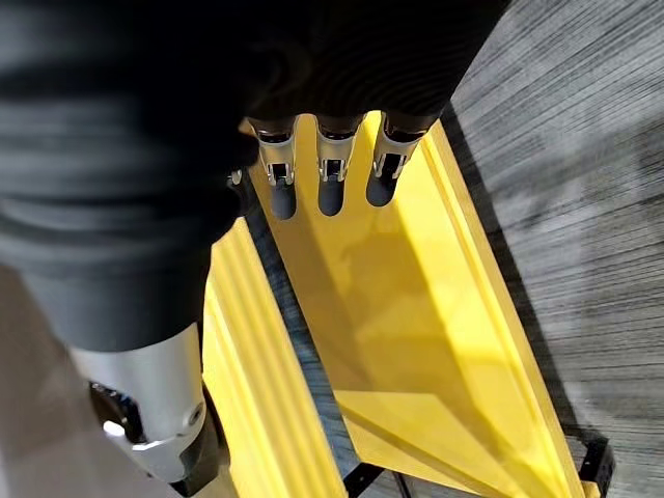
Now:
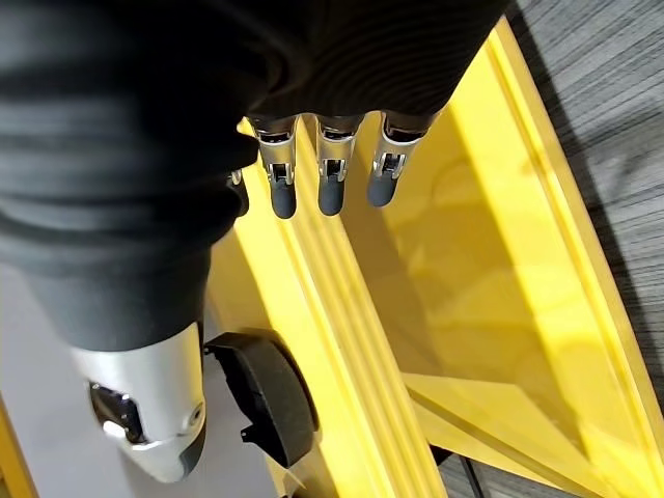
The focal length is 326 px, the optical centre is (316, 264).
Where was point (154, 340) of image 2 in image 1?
on the gripper
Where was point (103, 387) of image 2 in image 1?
on the gripper
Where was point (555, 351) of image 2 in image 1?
[464, 359]
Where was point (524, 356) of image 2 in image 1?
[439, 366]
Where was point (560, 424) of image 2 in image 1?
[473, 430]
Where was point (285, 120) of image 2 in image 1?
on the gripper
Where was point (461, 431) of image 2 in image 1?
[389, 444]
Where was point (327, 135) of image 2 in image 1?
on the gripper
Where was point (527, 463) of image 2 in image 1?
[447, 471]
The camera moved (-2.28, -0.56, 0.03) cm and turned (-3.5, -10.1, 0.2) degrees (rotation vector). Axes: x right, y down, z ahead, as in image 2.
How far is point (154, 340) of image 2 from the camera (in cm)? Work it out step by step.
In image 1: it moves with the camera, so can't triangulate
Depth by eye ~ 6.3 cm
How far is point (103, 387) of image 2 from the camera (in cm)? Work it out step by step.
In image 1: it moves with the camera, so can't triangulate
Depth by eye ~ 6.7 cm
